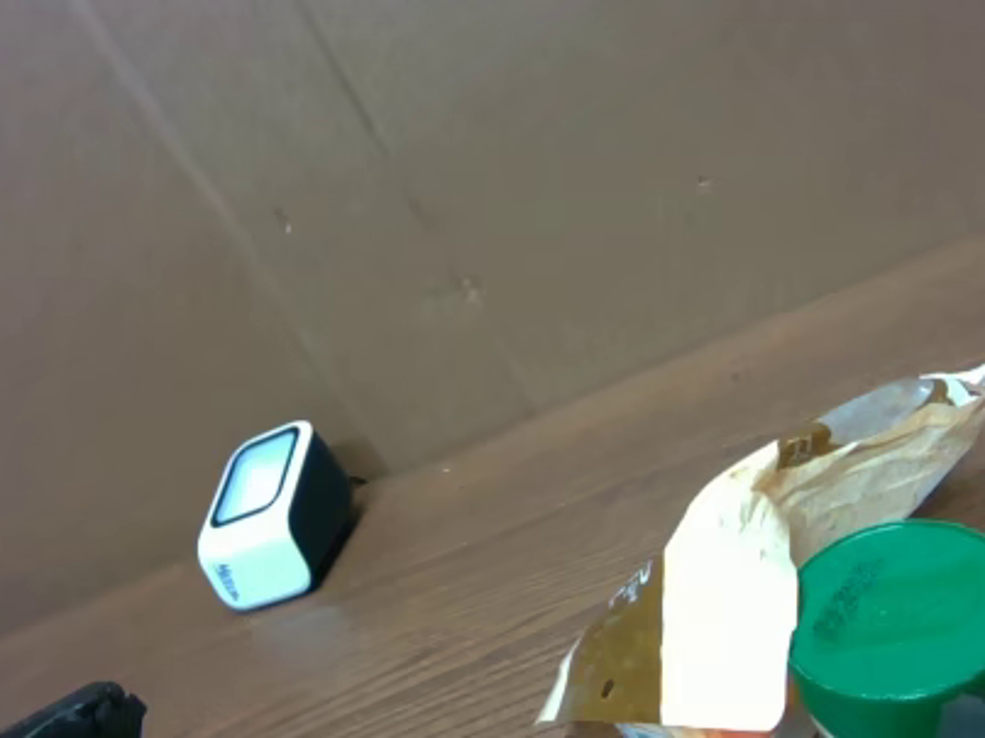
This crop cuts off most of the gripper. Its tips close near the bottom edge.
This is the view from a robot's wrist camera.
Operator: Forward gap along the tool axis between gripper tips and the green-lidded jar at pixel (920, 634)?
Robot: 9.0 cm
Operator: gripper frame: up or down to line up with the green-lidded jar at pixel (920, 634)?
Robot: down
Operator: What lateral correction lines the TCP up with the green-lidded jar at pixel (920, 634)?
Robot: right by 9.1 cm
